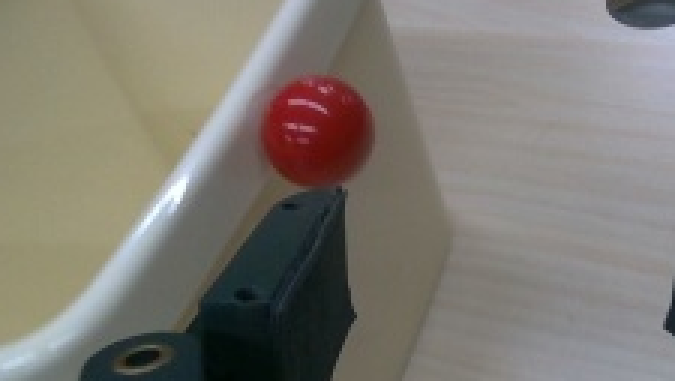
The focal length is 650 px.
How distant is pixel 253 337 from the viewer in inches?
2.85

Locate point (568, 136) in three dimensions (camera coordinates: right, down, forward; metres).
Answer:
(0.109, -0.026, 0.296)

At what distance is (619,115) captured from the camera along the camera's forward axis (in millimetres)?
292

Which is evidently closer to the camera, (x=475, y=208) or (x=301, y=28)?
(x=301, y=28)

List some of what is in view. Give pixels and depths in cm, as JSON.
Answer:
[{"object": "red knob", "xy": [316, 133], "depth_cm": 14.4}]

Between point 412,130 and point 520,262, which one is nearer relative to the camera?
point 412,130

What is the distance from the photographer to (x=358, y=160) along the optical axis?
0.498 ft

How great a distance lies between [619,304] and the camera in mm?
239

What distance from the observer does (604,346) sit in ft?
0.760

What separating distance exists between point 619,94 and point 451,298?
0.433 feet

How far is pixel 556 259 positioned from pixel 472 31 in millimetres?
161

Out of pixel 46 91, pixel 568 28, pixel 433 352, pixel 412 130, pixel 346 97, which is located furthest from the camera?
pixel 568 28

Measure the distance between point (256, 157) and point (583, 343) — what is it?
0.153 meters

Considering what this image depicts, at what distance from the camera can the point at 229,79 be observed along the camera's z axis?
29.1 centimetres

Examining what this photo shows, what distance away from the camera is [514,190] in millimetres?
289

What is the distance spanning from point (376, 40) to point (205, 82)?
0.411ft

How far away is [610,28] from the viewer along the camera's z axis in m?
0.329

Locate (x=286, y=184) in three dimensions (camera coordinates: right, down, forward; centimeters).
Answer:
(-1.2, -0.1, 16.2)
